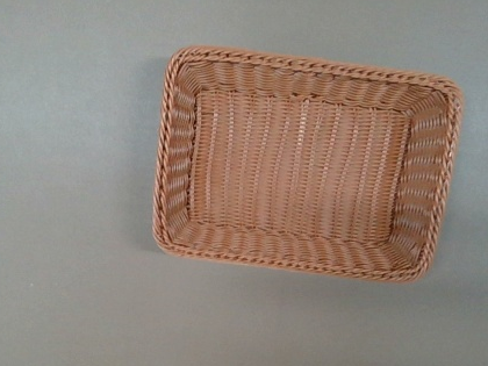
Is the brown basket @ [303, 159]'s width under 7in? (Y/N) N.
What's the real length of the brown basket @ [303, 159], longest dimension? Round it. Around 14in.
